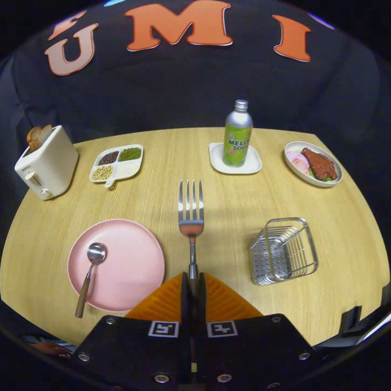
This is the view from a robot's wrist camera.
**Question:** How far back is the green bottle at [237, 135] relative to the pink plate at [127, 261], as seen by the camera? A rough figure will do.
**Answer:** 7 centimeters

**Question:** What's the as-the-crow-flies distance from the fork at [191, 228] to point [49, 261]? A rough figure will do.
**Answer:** 40 centimeters

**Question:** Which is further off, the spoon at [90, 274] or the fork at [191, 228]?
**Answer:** The spoon

